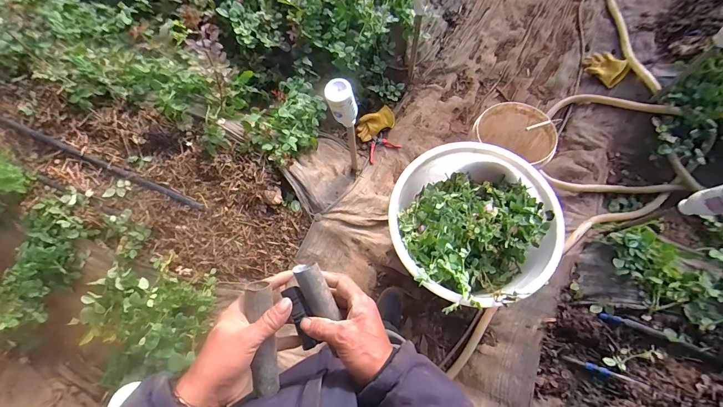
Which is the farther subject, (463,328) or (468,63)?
(468,63)

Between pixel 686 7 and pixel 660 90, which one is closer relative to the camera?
pixel 660 90

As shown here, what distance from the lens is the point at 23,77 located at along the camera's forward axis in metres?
1.199

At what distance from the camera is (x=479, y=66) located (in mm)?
1546

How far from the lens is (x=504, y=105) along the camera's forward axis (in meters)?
1.234

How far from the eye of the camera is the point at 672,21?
4.497 ft

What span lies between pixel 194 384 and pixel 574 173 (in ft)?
4.969

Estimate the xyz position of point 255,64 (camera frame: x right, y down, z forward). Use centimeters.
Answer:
(-48.0, -62.9, 144.0)

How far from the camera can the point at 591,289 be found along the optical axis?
1.091m

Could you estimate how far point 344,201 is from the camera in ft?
4.223

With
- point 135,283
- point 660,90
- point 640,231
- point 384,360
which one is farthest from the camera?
point 660,90

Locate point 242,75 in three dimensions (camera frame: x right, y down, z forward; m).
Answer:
(-0.476, -0.511, 1.274)

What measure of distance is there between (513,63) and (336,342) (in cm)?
165.9

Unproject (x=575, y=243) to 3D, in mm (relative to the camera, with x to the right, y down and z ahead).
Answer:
(797, 147, 1183)

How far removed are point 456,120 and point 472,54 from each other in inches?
13.60

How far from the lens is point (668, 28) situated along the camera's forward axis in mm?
1362

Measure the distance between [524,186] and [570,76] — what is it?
821mm

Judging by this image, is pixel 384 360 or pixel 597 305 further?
pixel 597 305

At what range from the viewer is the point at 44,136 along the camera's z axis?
1146 millimetres

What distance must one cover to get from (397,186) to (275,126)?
52.5 centimetres

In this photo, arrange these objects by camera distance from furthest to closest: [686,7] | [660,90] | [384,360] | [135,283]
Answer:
1. [686,7]
2. [660,90]
3. [135,283]
4. [384,360]

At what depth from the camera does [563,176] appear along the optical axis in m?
1.364

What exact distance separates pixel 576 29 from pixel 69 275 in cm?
240.3
